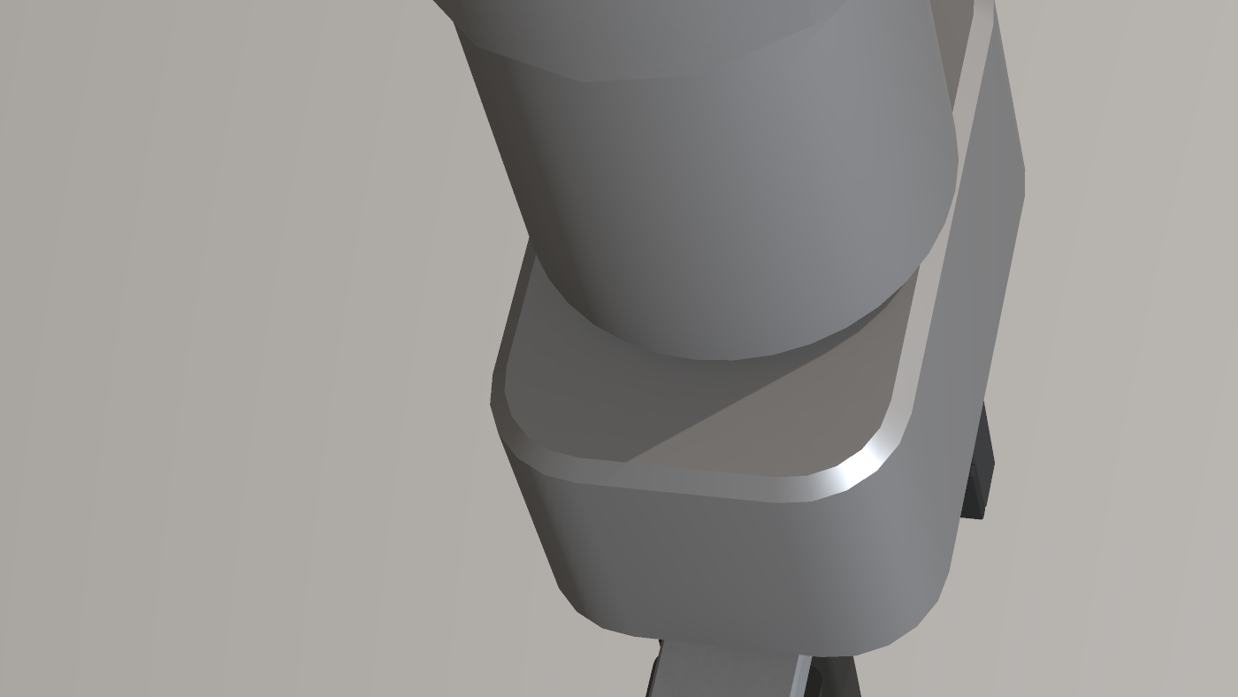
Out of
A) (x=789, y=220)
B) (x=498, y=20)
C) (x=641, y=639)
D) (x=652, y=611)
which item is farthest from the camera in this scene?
(x=641, y=639)

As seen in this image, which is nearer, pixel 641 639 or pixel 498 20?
pixel 498 20

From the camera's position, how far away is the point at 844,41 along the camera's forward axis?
0.52 metres

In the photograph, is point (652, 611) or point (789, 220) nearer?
point (789, 220)

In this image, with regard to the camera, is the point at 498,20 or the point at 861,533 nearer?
the point at 498,20

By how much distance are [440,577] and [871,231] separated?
1199mm

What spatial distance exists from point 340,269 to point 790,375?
119.9 centimetres

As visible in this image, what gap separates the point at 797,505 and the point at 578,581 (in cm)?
4.5

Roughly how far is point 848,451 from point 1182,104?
122.7cm

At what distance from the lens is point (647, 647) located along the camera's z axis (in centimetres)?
173.6

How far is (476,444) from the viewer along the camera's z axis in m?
1.75

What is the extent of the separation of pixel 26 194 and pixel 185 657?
195mm

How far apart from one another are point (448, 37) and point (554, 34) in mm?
1268

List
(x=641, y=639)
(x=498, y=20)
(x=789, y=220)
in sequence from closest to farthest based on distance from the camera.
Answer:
(x=498, y=20), (x=789, y=220), (x=641, y=639)

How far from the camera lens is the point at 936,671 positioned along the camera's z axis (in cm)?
173.5

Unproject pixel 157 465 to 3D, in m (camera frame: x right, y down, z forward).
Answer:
(-0.182, 0.046, 1.745)

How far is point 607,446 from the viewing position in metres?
0.56

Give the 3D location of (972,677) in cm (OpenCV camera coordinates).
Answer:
(13.9, 12.9, 173.5)

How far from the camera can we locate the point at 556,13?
1.630ft

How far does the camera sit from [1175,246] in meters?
1.75

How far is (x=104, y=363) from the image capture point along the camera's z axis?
1750mm

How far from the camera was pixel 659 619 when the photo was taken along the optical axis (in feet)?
1.94

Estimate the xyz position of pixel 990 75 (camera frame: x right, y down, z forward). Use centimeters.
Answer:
(5.0, -3.6, 59.1)
